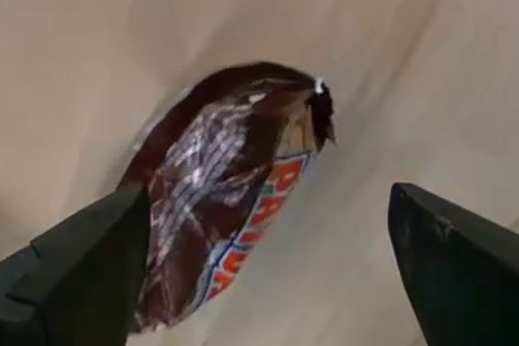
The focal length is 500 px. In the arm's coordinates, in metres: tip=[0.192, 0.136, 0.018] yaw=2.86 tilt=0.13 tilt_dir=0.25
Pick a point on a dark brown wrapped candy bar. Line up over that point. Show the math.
Dark brown wrapped candy bar: pixel (226, 198)
Where the gripper would land: (277, 188)
Error right in the image ~ -0.012 m
Error up in the image ~ -0.002 m
Image right, in the arm's axes = (cos(yaw), sin(yaw)) = (cos(2.86), sin(2.86)) = (-0.961, 0.278)
Image up, in the arm's axes = (-sin(yaw), cos(yaw)) = (-0.278, -0.961)
Move = error right * image right + error up * image up = -0.012 * (-0.961, 0.278) + (-0.002) * (-0.278, -0.961) = (0.012, -0.001) m
Goal = tip + move = (0.192, 0.136) + (0.012, -0.001) = (0.204, 0.135) m
Distance to move = sqrt(0.012**2 + (-0.001)**2) = 0.012 m
Lined up already (within 0.02 m)? 0.012 < 0.02, so yes
